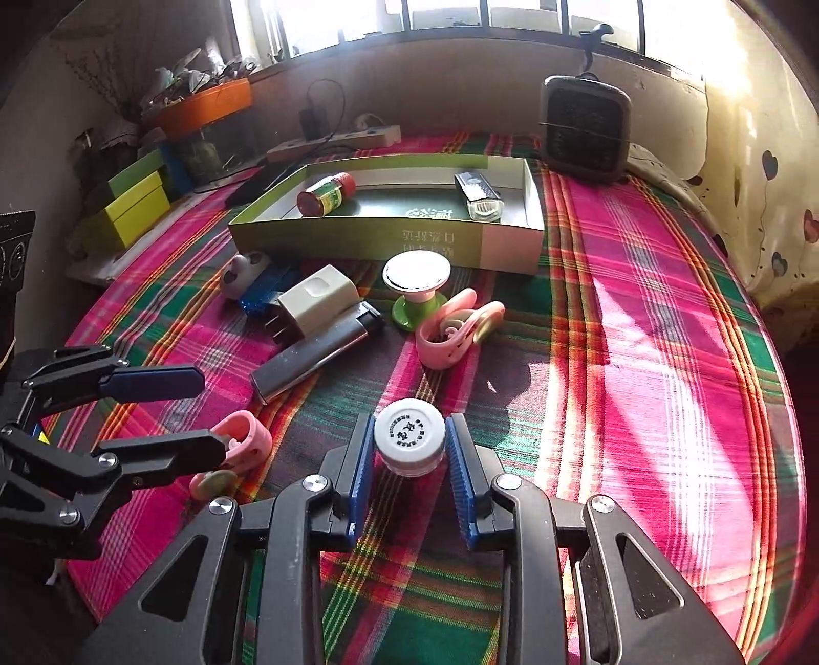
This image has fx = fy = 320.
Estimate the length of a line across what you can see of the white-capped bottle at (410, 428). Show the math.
Physical span ~ 3.0 cm
Edges: (410, 398), (410, 478)
Apparent span = 478 - 398 = 80 px
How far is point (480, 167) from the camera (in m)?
0.27
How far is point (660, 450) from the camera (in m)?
0.10
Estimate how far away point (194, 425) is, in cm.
14.3
